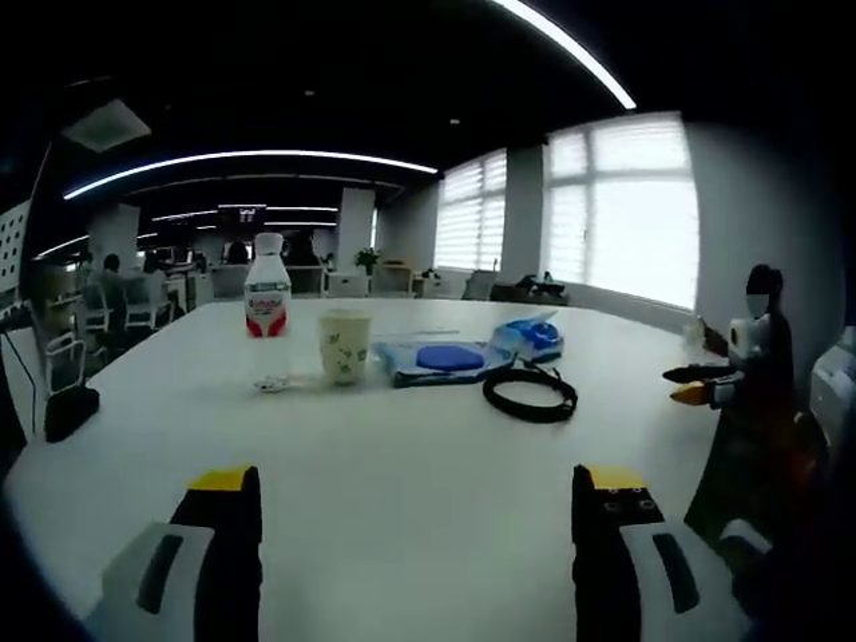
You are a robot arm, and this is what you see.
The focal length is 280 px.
Question: Distance between the tissue pack near (531, 339) and the white bench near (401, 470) please
A rough figure will do.
Answer: Roughly 37cm.

Question: Which one is closer up, the small wrapper or the bottle?
Answer: The small wrapper.

Question: What's your best estimate of how long the cup is? A rough figure will do.
Answer: Roughly 9cm.

Question: Which lies at a shorter distance from the camera: the white bench or the flat blue pack near (435, 357)?
Answer: The white bench.

